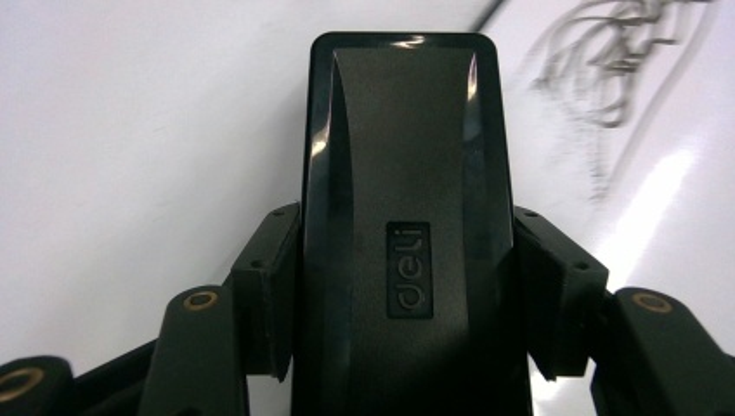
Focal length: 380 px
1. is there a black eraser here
yes
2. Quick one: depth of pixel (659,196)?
119 mm
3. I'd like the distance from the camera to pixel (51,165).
138 mm
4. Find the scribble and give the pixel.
(609,78)
